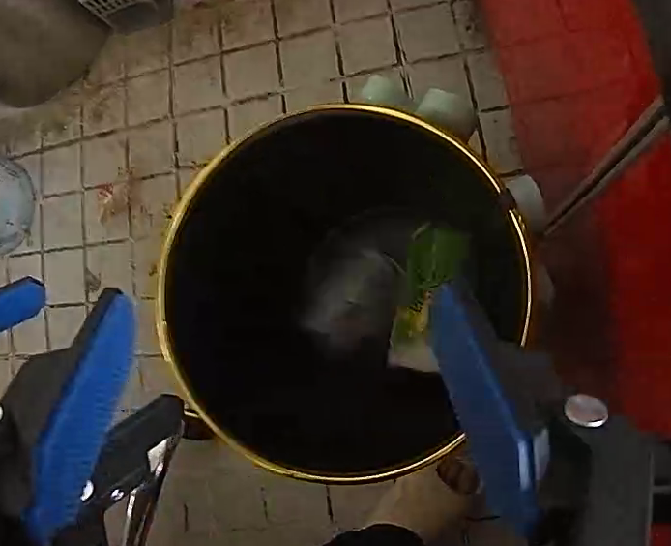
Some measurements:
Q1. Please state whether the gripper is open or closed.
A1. The gripper is open.

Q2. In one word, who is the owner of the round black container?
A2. Unknown

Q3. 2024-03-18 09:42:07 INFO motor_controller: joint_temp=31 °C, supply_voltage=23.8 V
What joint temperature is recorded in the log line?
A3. The recorded joint temperature is 31 °C.

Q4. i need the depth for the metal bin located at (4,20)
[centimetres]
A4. About 77.0 cm

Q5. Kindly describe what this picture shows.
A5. The picture shows a view down into a round, dark container with a gold-coloured rim on a tiled floor, with a green and white item inside it and blue-padded gripper jaws in the foreground.

